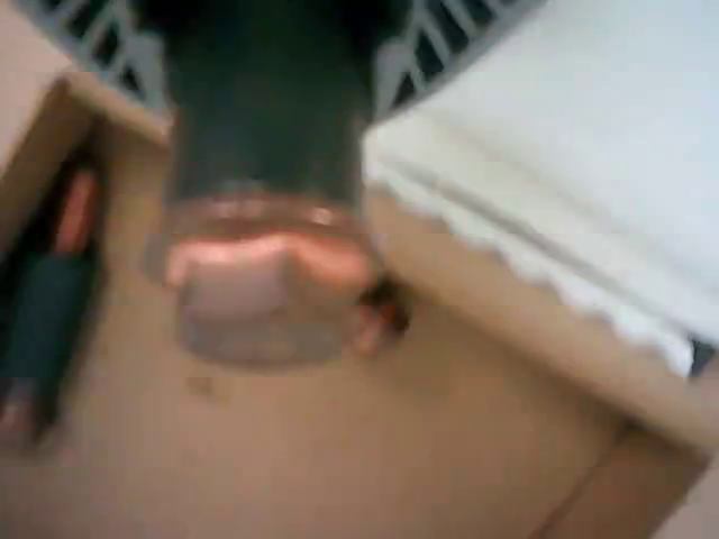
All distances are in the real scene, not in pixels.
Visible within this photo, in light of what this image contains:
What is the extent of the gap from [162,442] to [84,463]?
0.034m

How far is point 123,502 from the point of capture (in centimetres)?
22.6

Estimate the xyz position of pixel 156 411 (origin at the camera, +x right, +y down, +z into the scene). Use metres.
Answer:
(-0.101, 0.066, 0.238)

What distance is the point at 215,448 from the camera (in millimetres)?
237

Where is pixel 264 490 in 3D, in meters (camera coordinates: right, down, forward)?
(-0.049, 0.102, 0.234)

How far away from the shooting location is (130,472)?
230 mm

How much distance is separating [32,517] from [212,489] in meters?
0.077

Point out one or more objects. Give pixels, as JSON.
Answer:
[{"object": "cardboard box", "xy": [471, 337]}]

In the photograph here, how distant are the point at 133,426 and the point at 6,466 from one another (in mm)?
56

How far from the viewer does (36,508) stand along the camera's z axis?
0.221 m

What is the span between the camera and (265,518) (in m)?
0.231

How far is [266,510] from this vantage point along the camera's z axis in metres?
0.232

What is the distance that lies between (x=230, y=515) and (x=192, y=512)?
0.055ft

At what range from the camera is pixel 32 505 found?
22.1cm

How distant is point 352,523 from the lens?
23.4cm
